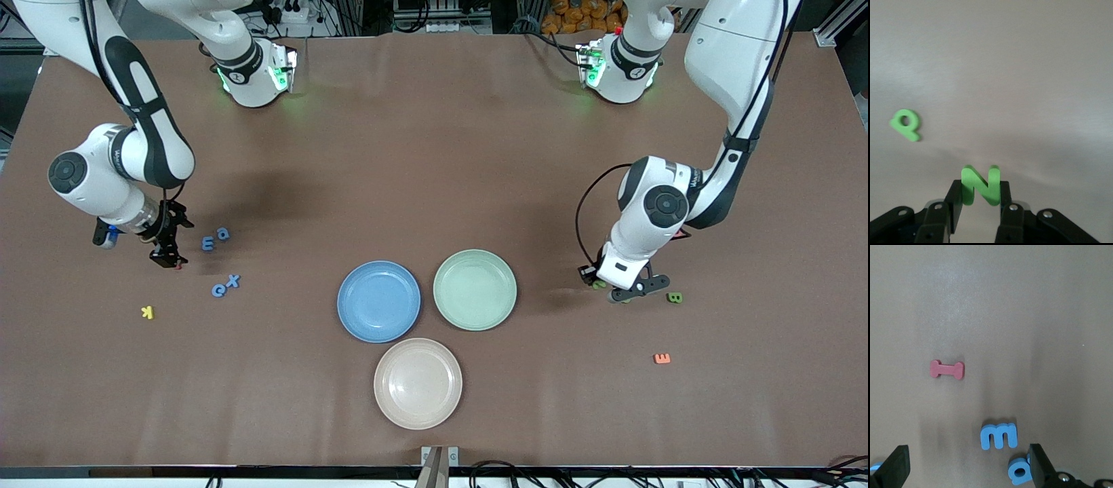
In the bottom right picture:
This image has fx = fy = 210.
- Find the left/right offset of the red letter at (948, 370) relative to the tips of the gripper. (Unit: cm) Round it.
- left 2 cm
- In the approach direction, what's the distance between the fingertips and the red letter at (948, 370) in cm? Round it.
- around 4 cm
- To aim straight at the red letter at (948, 370), how far up or down in the end effector's frame should the gripper travel in cm? Round it.
- up 6 cm
